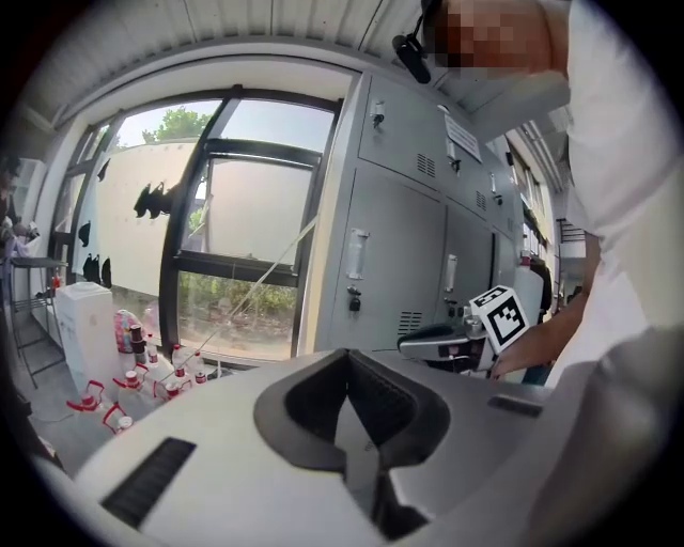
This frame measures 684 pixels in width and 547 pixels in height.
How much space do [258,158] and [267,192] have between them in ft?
0.933

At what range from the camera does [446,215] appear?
0.414m

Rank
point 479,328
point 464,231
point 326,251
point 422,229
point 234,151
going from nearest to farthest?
point 479,328
point 326,251
point 422,229
point 464,231
point 234,151

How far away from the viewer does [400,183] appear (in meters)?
0.368

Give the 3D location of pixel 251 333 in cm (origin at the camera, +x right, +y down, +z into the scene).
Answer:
(-65.8, 43.3, 101.4)

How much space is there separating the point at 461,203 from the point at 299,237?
0.669 m

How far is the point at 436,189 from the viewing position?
15.87 inches

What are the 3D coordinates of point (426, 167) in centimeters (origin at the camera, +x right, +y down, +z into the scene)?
(24.0, -31.0, 39.3)

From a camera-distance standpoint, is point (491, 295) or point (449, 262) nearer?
point (491, 295)

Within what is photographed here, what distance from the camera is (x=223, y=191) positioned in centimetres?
91.8

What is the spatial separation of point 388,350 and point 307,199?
40.75 inches

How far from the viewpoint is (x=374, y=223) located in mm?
351

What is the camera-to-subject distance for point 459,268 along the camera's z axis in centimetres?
43.5

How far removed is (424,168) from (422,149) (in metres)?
0.072

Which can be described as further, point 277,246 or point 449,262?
point 277,246

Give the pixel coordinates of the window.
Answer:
(235, 214)

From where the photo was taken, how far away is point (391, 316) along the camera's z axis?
1.226 feet

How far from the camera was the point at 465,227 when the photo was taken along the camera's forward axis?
44.1 centimetres
